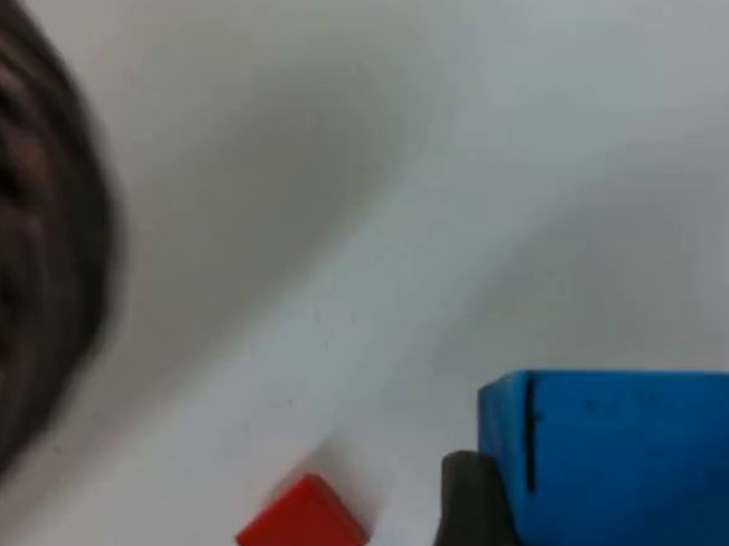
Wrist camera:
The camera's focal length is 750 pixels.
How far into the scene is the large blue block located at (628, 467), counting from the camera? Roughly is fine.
90 millimetres
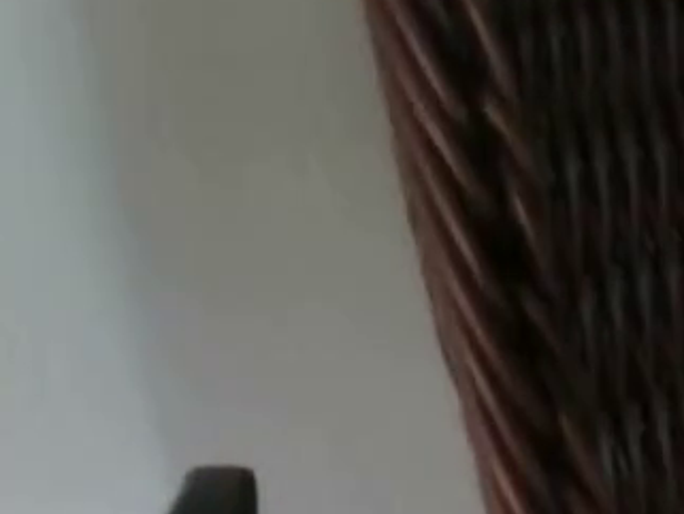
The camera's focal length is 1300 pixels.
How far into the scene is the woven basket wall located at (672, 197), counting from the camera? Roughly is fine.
240 millimetres
